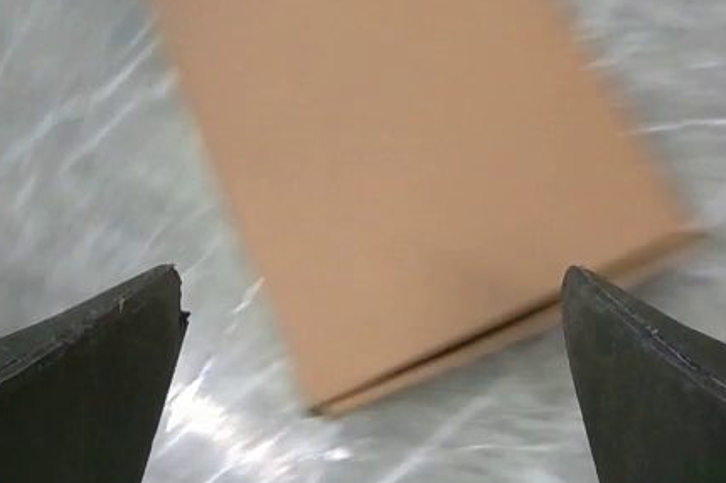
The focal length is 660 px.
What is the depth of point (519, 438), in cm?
32.9
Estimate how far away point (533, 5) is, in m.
0.31
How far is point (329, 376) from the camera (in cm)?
28.4
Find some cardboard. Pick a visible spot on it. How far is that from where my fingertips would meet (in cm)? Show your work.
Where the fingertips would meet: at (369, 284), depth ≈ 14.9 cm
Cardboard: at (420, 145), depth ≈ 30.4 cm
Ahead = object depth − fingertip depth = 30.4 − 14.9 = 15.5 cm
Right of the fingertips ≈ 1.8 cm
Down from the fingertips ≈ -4.4 cm
Total distance = √(ahead² + right² + down²) = √(15.5² + 1.8² + (-4.4)²) = 16.2 cm
